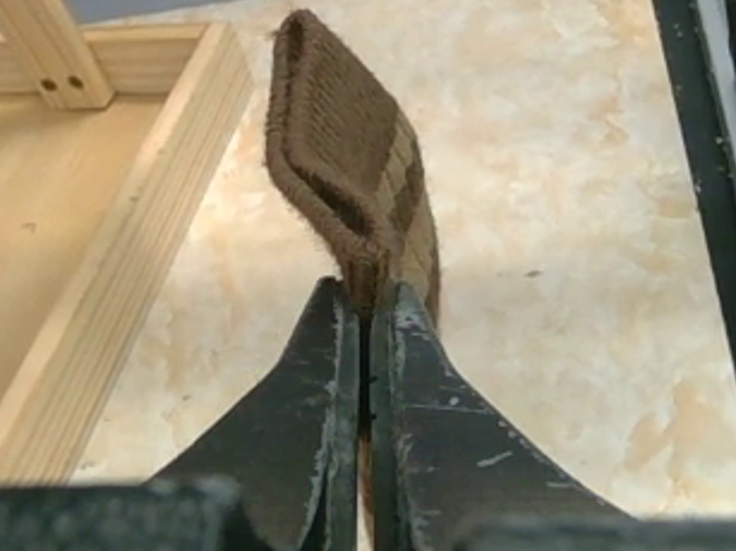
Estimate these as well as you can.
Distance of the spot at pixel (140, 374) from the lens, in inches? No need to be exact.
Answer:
Close to 21 in.
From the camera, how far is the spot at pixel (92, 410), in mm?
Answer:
Estimated at 522 mm.
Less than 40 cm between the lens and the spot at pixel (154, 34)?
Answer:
No.
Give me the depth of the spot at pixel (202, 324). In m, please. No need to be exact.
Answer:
Looks like 0.55 m.
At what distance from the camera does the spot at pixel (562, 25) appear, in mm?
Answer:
640 mm.
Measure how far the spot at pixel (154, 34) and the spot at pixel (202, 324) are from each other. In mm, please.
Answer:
My estimate is 206 mm.
